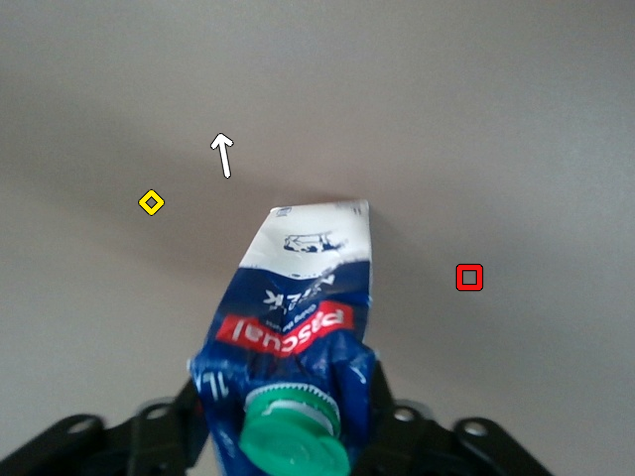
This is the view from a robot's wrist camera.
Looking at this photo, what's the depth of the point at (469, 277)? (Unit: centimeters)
30.3 centimetres
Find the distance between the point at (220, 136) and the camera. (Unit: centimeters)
27.8 centimetres
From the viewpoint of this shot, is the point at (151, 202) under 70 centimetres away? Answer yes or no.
Yes
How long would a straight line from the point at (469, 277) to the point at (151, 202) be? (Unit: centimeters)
25.8 centimetres
